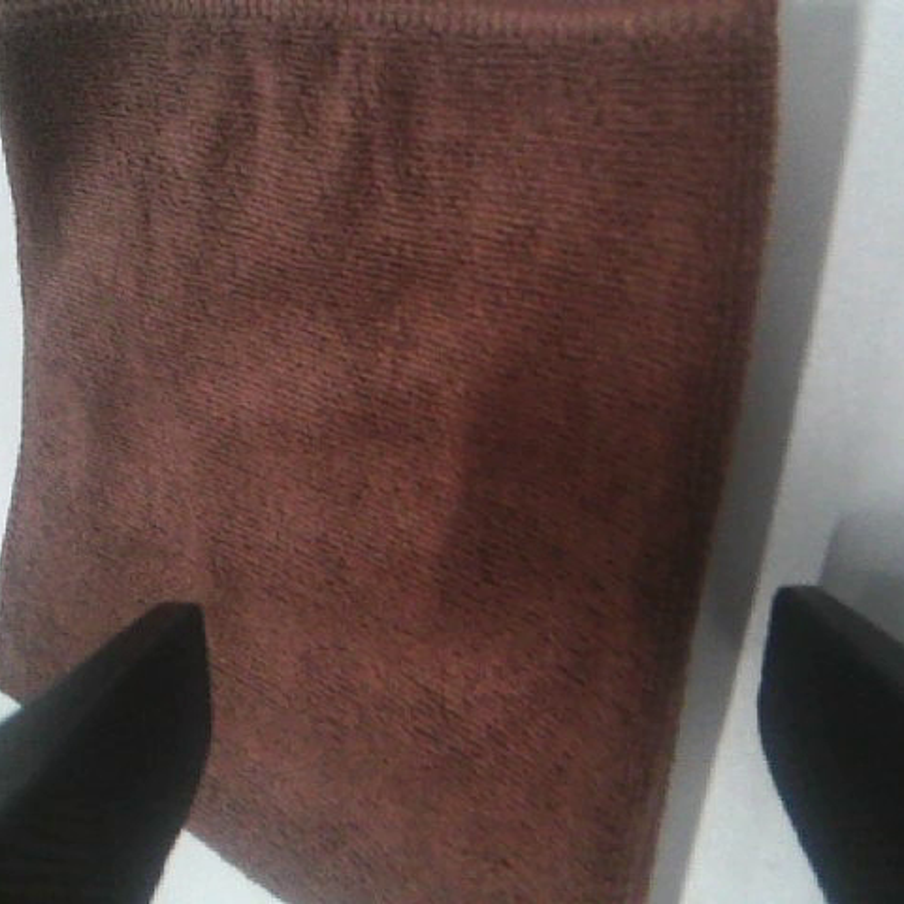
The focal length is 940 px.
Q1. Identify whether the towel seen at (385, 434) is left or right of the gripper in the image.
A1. Left

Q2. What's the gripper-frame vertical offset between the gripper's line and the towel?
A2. Up 1.3 centimeters

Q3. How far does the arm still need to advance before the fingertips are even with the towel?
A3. Roughly 4.7 centimeters

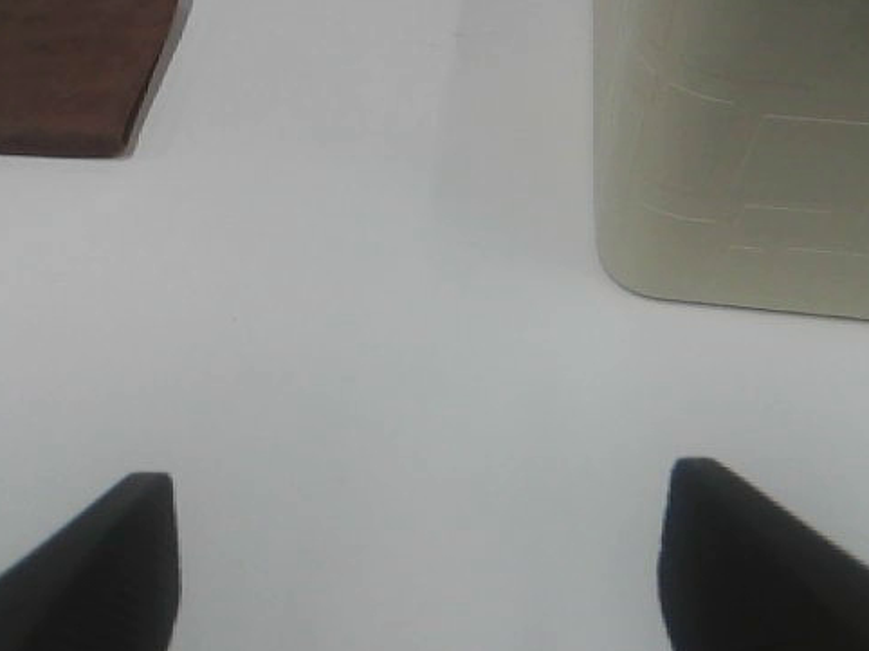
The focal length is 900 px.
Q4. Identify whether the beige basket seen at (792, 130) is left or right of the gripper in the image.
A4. Right

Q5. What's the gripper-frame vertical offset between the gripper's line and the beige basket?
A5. Up 0.7 centimeters

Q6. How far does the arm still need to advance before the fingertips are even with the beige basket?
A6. Roughly 24.8 centimeters

